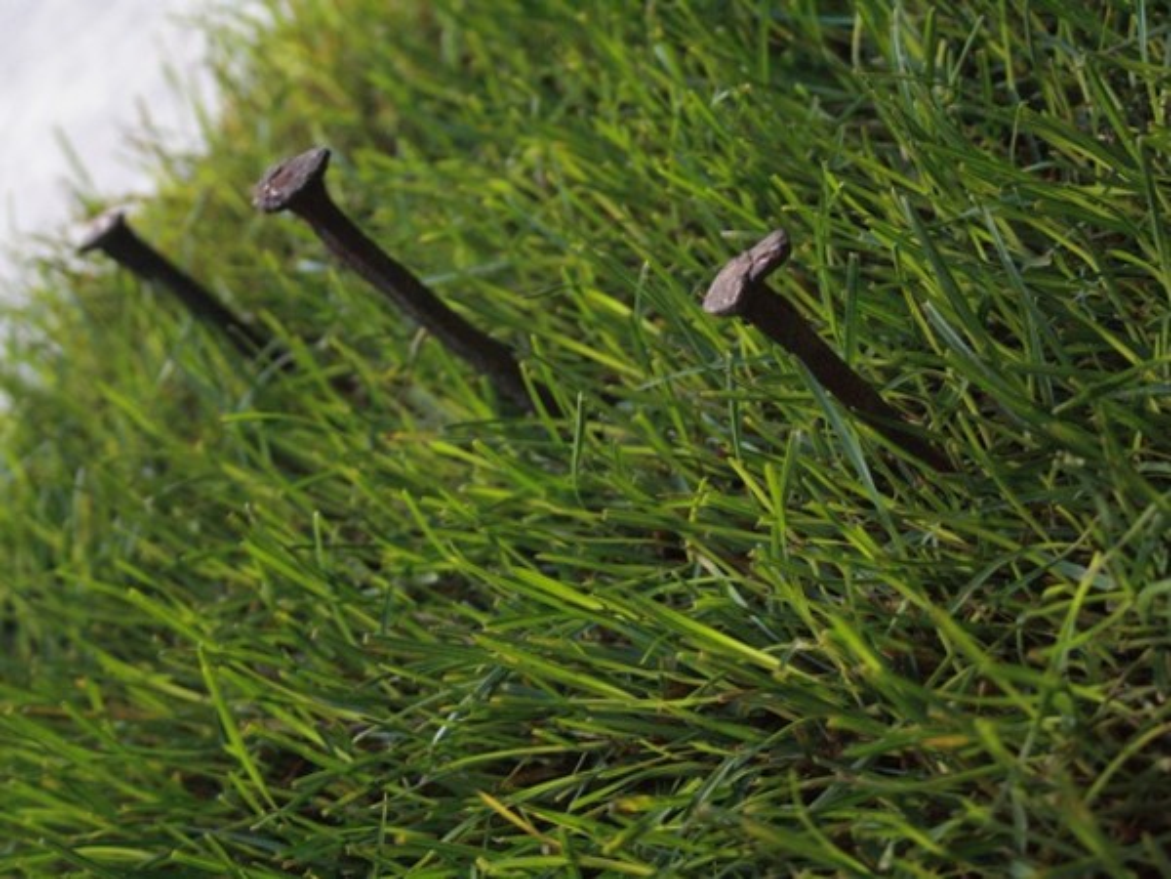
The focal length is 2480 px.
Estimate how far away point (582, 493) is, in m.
0.489
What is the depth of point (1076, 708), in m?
0.391
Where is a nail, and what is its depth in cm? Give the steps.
Location: (381, 268)
Edges: (268, 170), (529, 401)
Apparent size = √((529 − 268)² + (401 − 170)²) = 349 px
Real size ≈ 6.8 cm
Distance = focal length × real size ÷ apparent size = 2480 × 6.8 ÷ 349 = 48.3 cm
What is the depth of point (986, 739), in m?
0.376
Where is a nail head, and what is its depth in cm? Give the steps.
Location: (746, 274)
Edges: (707, 311), (787, 233)
Apparent size = √((787 − 707)² + (311 − 233)²) = 112 px
Real size ≈ 1.8 cm
Distance = focal length × real size ÷ apparent size = 2480 × 1.8 ÷ 112 = 39.9 cm
